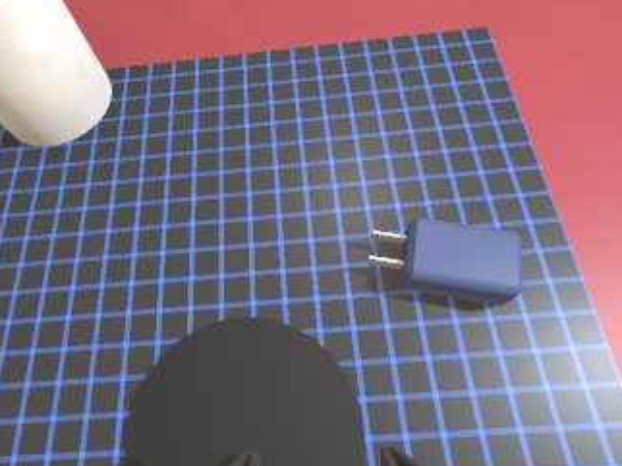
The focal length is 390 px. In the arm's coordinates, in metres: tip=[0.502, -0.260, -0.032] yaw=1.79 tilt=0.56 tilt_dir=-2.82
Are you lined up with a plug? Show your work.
Plug: pixel (456, 260)
Spot straight below the gripper: (316, 444)
Error right in the image ≈ 0.064 m
Error up in the image ≈ 0.070 m
Image right, in the arm's axes = (cos(yaw), sin(yaw)) = (cos(1.79), sin(1.79)) = (-0.217, 0.976)
Image up, in the arm's axes = (-sin(yaw), cos(yaw)) = (-0.976, -0.217)
Move = error right × image right + error up × image up = 0.064 × (-0.217, 0.976) + 0.070 × (-0.976, -0.217) = (-0.082, 0.047) m
Target = tip + move = (0.502, -0.260) + (-0.082, 0.047) = (0.420, -0.213) m
Distance to move = √((-0.082)² + 0.047²) = 0.095 m
Lined up (within 0.02 m)? 0.095 ≥ 0.02, so no
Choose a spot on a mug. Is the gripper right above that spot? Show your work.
Mug: pixel (2, 35)
Spot straight below the gripper: (316, 444)
Error right in the image ≈ -0.127 m
Error up in the image ≈ 0.169 m
Image right, in the arm's axes = (cos(yaw), sin(yaw)) = (cos(1.79), sin(1.79)) = (-0.217, 0.976)
Image up, in the arm's axes = (-sin(yaw), cos(yaw)) = (-0.976, -0.217)
Move = error right × image right + error up × image up = -0.127 × (-0.217, 0.976) + 0.169 × (-0.976, -0.217) = (-0.137, -0.161) m
Target = tip + move = (0.502, -0.260) + (-0.137, -0.161) = (0.365, -0.421) m
Distance to move = √((-0.137)² + (-0.161)²) = 0.211 m
Lined up (within 0.02 m)? 0.211 ≥ 0.02, so no
